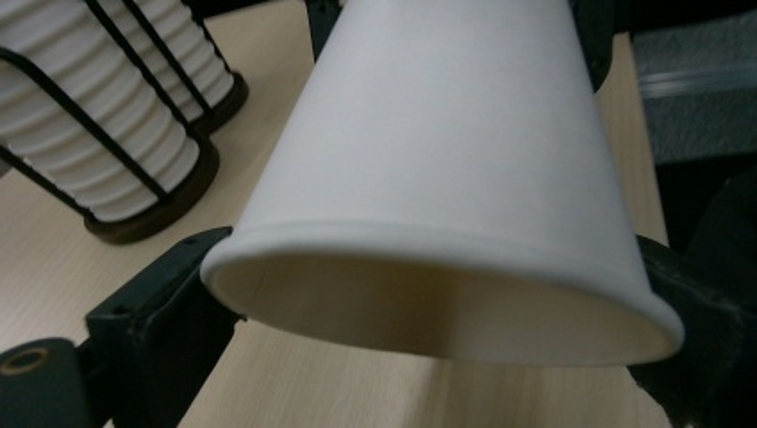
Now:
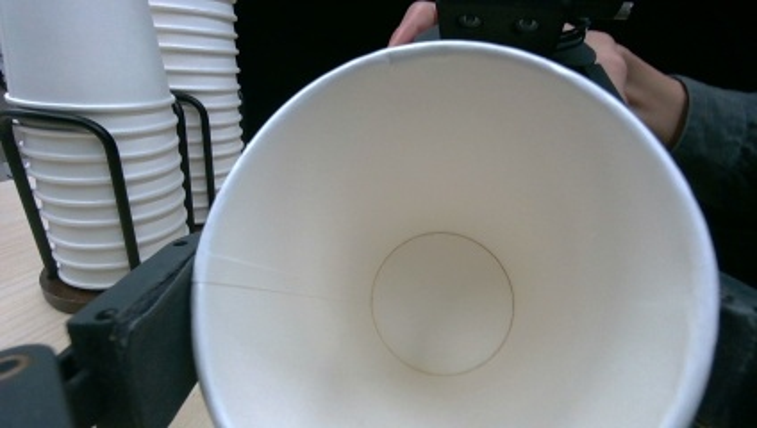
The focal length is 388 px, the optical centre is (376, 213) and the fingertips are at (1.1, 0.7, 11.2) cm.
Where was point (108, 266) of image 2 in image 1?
[126, 191]
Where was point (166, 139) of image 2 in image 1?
[87, 35]
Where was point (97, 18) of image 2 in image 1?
out of view
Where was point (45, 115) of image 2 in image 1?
out of view
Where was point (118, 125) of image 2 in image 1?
[22, 37]
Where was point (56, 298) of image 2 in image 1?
[106, 237]
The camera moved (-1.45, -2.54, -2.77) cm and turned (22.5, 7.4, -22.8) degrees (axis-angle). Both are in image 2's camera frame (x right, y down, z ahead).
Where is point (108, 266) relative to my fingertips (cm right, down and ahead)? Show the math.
Same point in image 1: (126, 191)
Lens distortion: small
Without the rotation = (126, 191) rotated by (-22.5, -7.4, 22.8) degrees = (49, 230)
Shift in x = 49 − 108 = -59 px
Pixels from centre = 49 − 376 = -327 px
Depth = (focal length × move right − pixels from centre × move ahead) / shift = (388 × (-1.45) − (-327) × (-2.77)) / (-59) = (-562.6 − 905.79) / (-59) = -1468.39 / (-59) = 24.9 cm
Right of the camera ≈ -17.4 cm
Down from the camera ≈ 3.5 cm
From the fingertips = (right, down, depth) − fingertips = (-17.4, 3.5, 24.9) − (1.1, 0.7, 11.2) = (-18.5, 2.8, 13.7) cm
Between the fingers? no
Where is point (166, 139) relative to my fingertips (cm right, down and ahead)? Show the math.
Same point in image 1: (87, 35)
Lens distortion: small
Without the rotation = (87, 35) rotated by (-22.5, -7.4, 22.8) degrees = (114, 89)
Shift in x = 114 − 166 = -52 px
Pixels from centre = 114 − 376 = -262 px
Depth = (focal length × move right − pixels from centre × move ahead) / shift = (388 × (-1.45) − (-262) × (-2.77)) / (-52) = (-562.6 − 725.74) / (-52) = -1288.34 / (-52) = 24.8 cm
Right of the camera = (x − centre x) × depth / focal length = (166 − 376) × 24.8 / 388 = -13.4 cm
Down from the camera = (y − centre y) × depth / focal length = (139 − 213) × 24.8 / 388 = -4.7 cm
From the fingertips = (right, down, depth) − fingertips = (-13.4, -4.7, 24.8) − (1.1, 0.7, 11.2) = (-14.5, -5.4, 13.6) cm
Between the fingers? no
